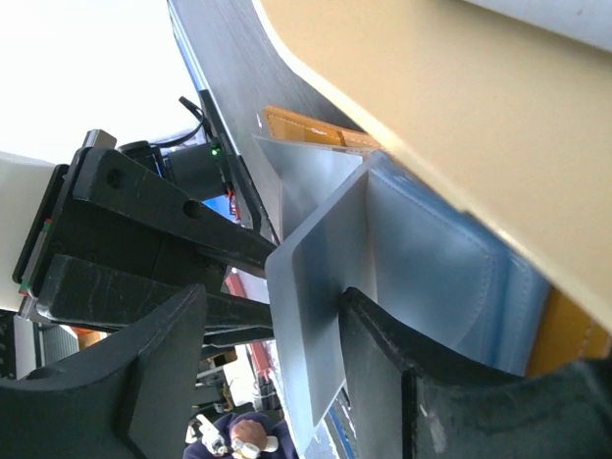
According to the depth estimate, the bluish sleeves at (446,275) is 11.4 cm from the camera.
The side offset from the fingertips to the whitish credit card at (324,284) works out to 1.6 cm right.
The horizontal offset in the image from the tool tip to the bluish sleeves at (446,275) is 4.8 cm right.
